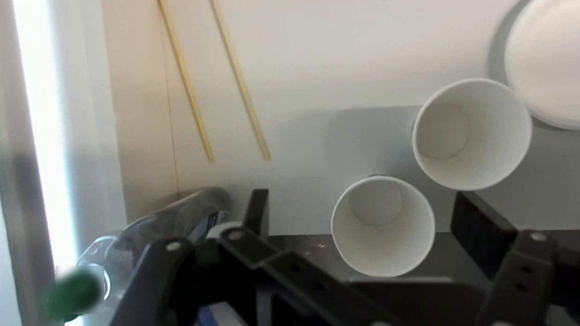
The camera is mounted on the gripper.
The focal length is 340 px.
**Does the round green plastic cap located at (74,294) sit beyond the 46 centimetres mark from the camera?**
No.

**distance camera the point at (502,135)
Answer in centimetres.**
29.8 centimetres.

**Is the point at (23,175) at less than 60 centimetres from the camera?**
Yes.

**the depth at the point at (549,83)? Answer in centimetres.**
35.2 centimetres.

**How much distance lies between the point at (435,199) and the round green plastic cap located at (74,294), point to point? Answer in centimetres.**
35.2 centimetres.

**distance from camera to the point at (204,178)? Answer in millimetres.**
447 millimetres.

